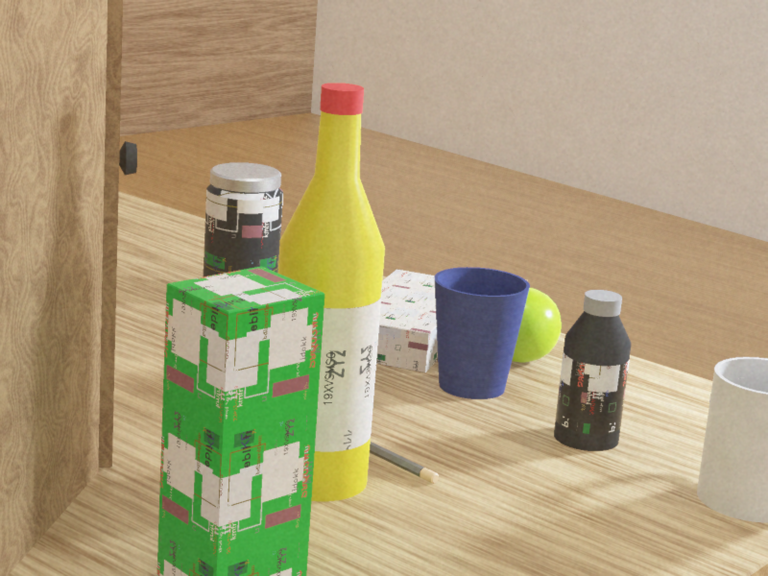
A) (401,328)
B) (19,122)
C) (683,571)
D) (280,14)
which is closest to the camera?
(19,122)

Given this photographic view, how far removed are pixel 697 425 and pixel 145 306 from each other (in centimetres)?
54.8

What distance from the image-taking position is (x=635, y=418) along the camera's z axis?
1.370 m

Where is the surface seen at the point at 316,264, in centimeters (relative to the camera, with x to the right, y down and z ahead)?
(-4.7, -1.6, 111.2)

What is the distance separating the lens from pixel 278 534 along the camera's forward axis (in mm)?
1002

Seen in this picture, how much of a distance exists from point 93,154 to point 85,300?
4.06 inches

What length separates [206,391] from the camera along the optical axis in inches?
37.48

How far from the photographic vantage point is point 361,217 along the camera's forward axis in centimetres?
112.1

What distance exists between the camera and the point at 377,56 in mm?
5209

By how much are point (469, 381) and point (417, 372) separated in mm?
74

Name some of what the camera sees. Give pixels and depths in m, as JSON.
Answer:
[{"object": "bottle", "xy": [350, 280], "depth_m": 1.117}, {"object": "mug", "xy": [736, 441], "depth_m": 1.177}]

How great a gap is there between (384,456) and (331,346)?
0.149 m

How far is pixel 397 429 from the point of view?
51.44 inches

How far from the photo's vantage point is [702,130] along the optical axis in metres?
4.375

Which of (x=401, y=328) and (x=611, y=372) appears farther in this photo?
(x=401, y=328)

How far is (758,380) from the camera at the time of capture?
1.235m

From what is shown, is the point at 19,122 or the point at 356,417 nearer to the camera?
the point at 19,122

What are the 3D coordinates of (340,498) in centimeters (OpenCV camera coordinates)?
(-3.2, 15.5, 117.0)
